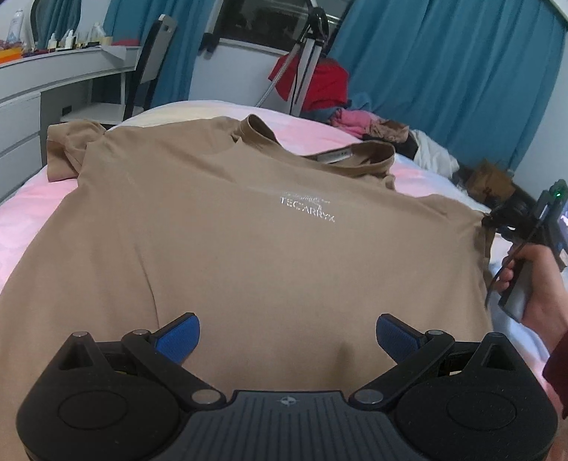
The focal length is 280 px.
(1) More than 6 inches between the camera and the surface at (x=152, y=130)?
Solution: yes
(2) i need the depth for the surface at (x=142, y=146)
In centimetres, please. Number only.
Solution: 30.7
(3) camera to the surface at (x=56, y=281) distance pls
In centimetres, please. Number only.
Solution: 14.6
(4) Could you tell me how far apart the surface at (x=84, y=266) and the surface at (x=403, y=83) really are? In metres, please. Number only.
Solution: 1.778
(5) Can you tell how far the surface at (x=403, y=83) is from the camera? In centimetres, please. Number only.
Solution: 141.6
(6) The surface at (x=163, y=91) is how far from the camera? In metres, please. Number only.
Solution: 1.508
